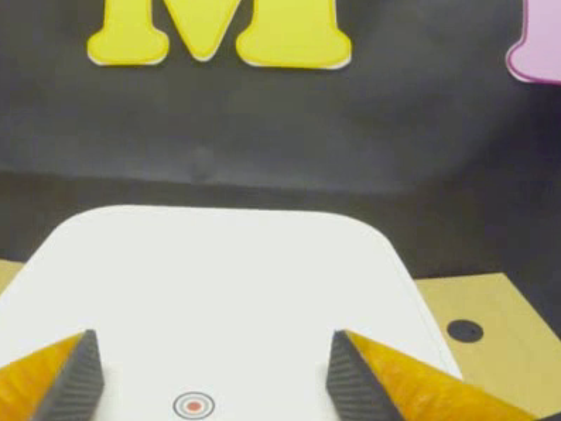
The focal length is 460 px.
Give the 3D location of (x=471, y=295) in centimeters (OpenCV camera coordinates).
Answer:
(29.9, 15.5, 65.6)

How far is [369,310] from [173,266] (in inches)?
4.01

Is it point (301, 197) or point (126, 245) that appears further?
point (301, 197)

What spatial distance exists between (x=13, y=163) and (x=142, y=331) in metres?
0.535

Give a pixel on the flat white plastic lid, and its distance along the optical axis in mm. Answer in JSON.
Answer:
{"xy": [198, 318], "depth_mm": 196}

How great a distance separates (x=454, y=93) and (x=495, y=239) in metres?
0.274

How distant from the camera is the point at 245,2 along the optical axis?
1.660 feet

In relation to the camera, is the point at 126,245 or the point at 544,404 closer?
the point at 126,245

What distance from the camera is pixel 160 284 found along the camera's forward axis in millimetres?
215

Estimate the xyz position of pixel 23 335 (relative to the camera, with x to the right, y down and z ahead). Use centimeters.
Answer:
(-11.0, 6.6, 17.0)

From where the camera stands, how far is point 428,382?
124 millimetres

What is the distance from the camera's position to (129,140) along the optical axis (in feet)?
1.895

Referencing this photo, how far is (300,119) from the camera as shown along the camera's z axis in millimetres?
570

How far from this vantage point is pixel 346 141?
579mm

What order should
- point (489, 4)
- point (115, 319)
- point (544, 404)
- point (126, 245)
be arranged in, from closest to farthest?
point (115, 319)
point (126, 245)
point (544, 404)
point (489, 4)

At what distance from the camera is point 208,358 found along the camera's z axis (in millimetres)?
174

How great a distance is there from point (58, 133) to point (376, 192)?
44.9 cm

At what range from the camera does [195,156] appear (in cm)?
58.8
